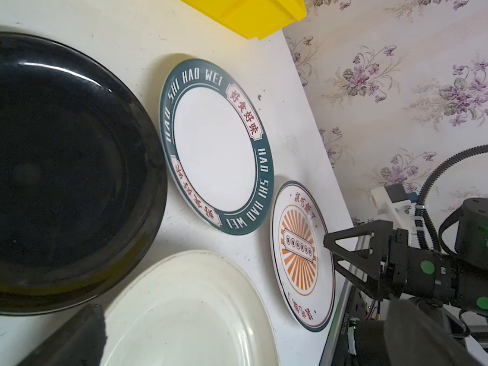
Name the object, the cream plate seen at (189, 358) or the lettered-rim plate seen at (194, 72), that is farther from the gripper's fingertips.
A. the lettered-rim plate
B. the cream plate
A.
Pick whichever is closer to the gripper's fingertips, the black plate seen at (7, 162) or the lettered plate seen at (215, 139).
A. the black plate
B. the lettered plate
A.
